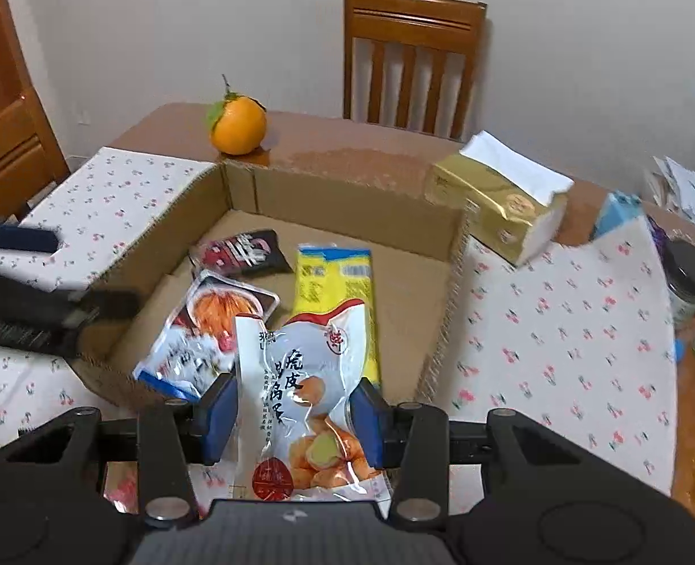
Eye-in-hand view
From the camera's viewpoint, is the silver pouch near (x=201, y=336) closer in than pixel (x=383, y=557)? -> No
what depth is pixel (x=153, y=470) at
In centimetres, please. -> It's about 6.4 cm away.
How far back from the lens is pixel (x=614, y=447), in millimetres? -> About 290 mm.
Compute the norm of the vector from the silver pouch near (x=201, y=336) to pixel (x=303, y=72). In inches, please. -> Just about 46.2 in.
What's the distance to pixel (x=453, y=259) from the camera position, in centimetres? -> The depth is 36.9 cm.
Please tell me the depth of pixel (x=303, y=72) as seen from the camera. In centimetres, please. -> The depth is 124.3 cm.
